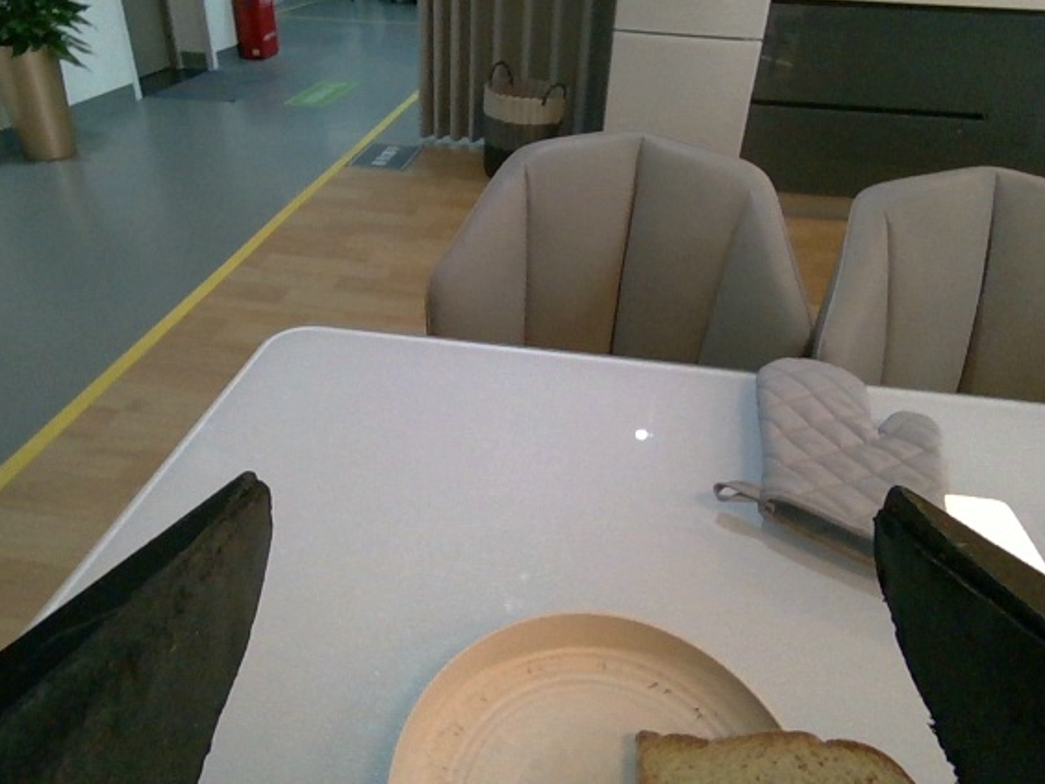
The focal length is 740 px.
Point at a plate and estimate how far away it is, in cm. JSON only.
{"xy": [558, 701], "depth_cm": 43.8}
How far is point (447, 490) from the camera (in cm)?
61.6
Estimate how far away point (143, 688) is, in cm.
7.1
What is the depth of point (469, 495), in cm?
61.2
